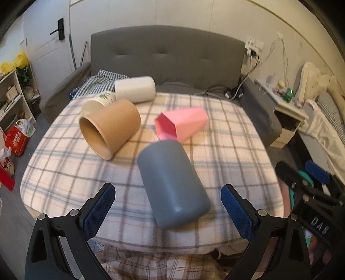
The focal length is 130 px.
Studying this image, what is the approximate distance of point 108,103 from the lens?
0.254 meters

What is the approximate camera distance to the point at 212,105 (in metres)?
0.363

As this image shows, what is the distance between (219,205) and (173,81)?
869mm

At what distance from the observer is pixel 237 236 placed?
0.149 metres

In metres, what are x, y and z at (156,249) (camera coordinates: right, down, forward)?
(-0.014, 0.136, 0.137)

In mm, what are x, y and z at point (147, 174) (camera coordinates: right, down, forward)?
(-24, 33, 156)

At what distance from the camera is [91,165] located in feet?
0.692

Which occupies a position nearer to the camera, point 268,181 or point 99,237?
point 99,237

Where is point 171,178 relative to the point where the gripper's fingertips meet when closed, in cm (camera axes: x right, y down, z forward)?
(0.4, -0.1, 1.1)

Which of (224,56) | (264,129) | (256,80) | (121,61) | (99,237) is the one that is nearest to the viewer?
(99,237)

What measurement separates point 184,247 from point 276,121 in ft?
2.232

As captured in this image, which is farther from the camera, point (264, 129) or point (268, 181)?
point (264, 129)

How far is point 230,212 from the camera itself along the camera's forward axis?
86mm

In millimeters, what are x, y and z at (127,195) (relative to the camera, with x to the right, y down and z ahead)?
(-60, 72, 185)

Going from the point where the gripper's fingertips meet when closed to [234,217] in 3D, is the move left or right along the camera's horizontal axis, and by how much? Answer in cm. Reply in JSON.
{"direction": "right", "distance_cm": 4.9}

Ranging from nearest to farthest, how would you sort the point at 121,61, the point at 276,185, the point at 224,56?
1. the point at 276,185
2. the point at 224,56
3. the point at 121,61

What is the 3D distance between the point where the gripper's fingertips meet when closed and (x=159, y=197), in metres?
0.021

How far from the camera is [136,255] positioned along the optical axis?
10.43 inches

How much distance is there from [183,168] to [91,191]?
0.497 feet

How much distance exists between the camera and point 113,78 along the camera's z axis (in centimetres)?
79.0

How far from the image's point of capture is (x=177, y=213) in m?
0.118

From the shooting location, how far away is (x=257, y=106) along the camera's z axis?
0.603 m

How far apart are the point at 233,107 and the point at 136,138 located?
31.5cm

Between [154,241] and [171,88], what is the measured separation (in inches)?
33.69

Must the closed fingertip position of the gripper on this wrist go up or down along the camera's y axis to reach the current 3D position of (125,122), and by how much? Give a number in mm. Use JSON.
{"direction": "up", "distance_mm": 76}

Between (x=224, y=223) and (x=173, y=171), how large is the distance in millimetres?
119
